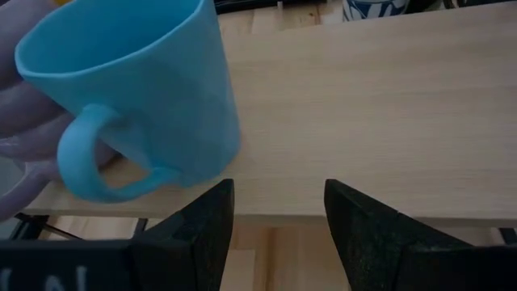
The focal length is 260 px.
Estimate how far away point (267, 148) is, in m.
0.179
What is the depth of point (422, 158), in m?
0.155
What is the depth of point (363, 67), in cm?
21.1
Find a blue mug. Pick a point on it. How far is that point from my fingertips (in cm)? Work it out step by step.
Where the fingertips would meet: pixel (284, 194), depth ~ 11.0 cm
Blue mug: pixel (138, 97), depth ~ 10.3 cm
Forward = object depth - fingertip depth = 10.3 - 11.0 = -0.7 cm
Right of the fingertips ~ -5.8 cm
Down from the fingertips ~ -3.9 cm
Distance = sqrt(forward**2 + right**2 + down**2) = sqrt((-0.7)**2 + (-5.8)**2 + (-3.9)**2) = 7.0 cm
